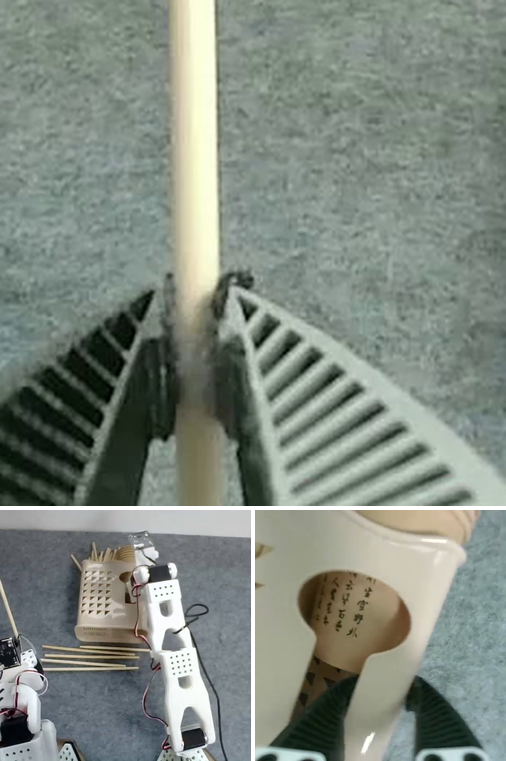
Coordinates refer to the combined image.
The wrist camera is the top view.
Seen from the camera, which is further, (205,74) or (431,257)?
(431,257)

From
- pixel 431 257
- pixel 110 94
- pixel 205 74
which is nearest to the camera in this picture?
pixel 205 74

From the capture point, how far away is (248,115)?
31.9cm

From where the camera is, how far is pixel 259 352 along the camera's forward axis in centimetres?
11.9

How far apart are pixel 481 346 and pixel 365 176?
66 mm

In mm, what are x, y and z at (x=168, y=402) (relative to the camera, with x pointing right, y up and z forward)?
(-11, -20, 132)

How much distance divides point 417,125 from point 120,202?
10.0 cm

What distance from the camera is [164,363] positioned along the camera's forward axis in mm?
130

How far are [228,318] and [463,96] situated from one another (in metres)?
0.221

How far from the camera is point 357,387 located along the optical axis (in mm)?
109

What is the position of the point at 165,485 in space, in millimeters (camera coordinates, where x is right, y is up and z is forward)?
(-20, -53, 231)

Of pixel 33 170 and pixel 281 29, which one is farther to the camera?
pixel 281 29

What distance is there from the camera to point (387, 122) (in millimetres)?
318

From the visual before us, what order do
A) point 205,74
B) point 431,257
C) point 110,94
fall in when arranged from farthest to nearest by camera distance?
point 110,94 > point 431,257 > point 205,74

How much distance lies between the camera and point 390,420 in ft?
0.338

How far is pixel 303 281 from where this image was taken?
10.94 inches

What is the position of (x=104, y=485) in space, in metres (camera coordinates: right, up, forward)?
(-0.015, -0.024, 0.103)

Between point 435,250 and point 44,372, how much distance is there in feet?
0.616

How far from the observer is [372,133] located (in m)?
0.315

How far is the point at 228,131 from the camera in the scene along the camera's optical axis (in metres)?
0.314

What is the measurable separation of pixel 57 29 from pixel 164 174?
0.084 m
